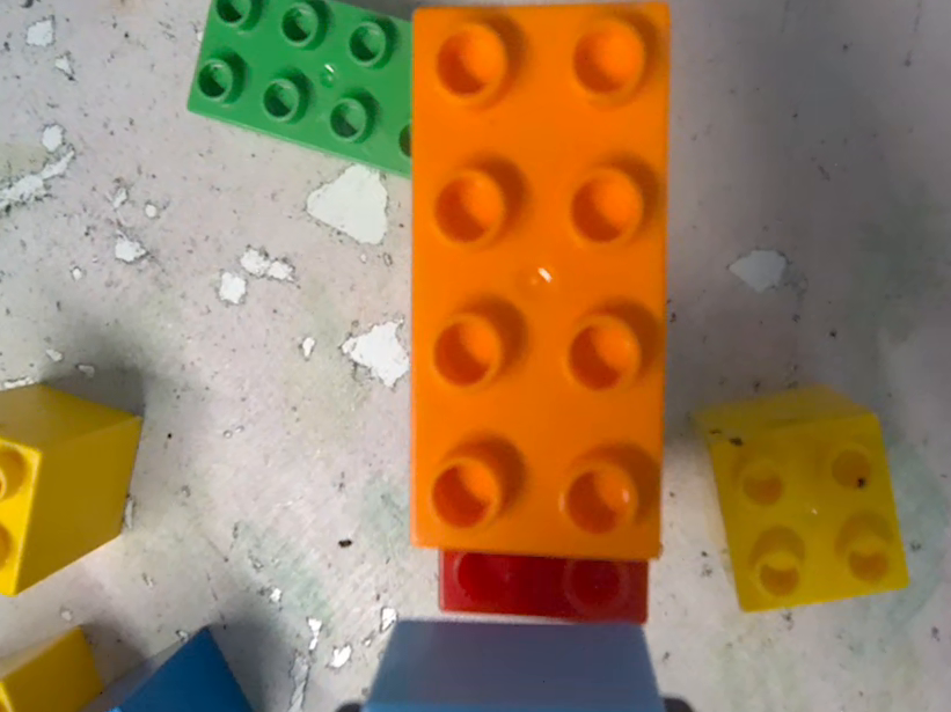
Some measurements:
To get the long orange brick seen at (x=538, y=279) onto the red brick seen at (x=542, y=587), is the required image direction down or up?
down

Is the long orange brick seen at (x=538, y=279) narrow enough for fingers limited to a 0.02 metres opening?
No

